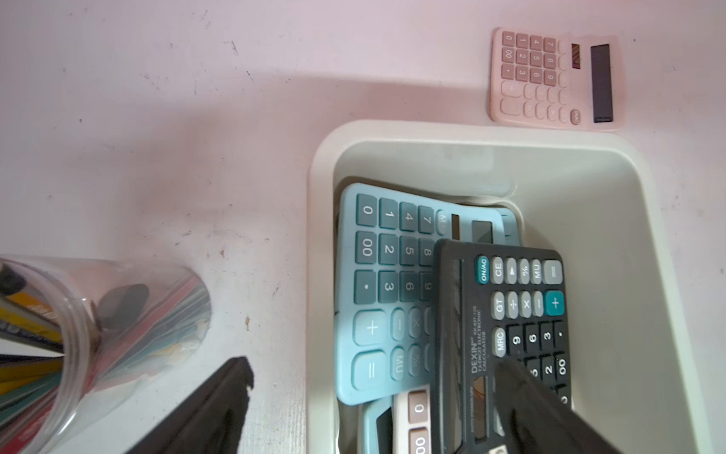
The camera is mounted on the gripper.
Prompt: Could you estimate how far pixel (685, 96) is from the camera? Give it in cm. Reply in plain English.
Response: The depth of pixel (685, 96) is 38.9 cm.

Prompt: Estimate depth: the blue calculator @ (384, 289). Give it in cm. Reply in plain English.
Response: Measured from the camera, the blue calculator @ (384, 289) is 17.6 cm away.

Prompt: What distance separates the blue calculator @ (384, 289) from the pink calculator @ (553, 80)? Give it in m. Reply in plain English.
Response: The Euclidean distance from the blue calculator @ (384, 289) to the pink calculator @ (553, 80) measures 0.326 m.

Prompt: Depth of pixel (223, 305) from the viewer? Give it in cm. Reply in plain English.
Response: From the lens, pixel (223, 305) is about 26.0 cm away.

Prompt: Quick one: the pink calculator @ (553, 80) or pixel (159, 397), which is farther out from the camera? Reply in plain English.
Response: Of pixel (159, 397) and the pink calculator @ (553, 80), the one with the larger depth is the pink calculator @ (553, 80).

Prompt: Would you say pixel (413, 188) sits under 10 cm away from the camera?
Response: no

